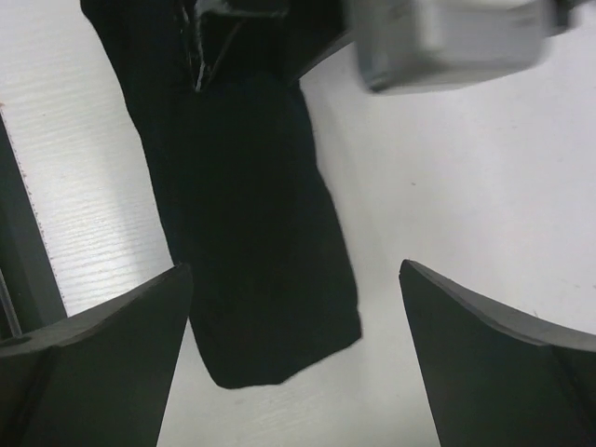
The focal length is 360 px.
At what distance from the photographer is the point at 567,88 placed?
29.1 centimetres

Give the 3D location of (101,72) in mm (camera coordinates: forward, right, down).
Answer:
(225, -123, -98)

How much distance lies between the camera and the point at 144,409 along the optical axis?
0.338ft

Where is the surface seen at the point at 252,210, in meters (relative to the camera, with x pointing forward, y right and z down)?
(0.237, -0.030, -0.011)

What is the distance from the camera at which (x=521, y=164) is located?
0.942ft

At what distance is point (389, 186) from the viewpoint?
267 millimetres

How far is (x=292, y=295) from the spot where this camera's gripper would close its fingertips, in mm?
101

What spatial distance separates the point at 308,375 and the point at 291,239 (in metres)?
0.102

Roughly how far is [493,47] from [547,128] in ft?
0.878

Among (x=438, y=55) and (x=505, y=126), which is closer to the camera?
(x=438, y=55)

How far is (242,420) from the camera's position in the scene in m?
0.256

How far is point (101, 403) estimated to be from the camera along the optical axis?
0.266 feet

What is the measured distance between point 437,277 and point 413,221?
15.6 cm

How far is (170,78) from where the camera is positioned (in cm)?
22.1

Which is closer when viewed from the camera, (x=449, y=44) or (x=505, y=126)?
(x=449, y=44)

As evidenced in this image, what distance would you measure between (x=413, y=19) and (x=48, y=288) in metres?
0.250

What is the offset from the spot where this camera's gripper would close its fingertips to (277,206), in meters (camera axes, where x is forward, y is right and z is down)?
(0.091, -0.013, -0.032)

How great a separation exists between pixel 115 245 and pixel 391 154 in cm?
20.0

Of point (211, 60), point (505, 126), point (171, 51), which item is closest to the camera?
point (211, 60)

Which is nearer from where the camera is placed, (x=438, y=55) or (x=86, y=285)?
(x=438, y=55)

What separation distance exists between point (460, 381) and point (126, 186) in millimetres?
216

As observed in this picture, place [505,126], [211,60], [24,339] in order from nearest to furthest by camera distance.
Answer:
[24,339]
[211,60]
[505,126]

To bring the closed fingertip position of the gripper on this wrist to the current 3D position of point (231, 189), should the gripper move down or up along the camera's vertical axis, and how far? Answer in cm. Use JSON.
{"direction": "up", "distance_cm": 4.3}

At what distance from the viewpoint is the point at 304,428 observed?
264mm

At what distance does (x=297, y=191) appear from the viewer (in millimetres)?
242

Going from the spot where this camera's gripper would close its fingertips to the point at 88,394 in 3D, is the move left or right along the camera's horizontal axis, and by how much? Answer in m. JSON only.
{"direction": "left", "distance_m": 0.043}

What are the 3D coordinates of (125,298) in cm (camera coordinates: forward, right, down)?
(10.4, -5.0, 2.0)
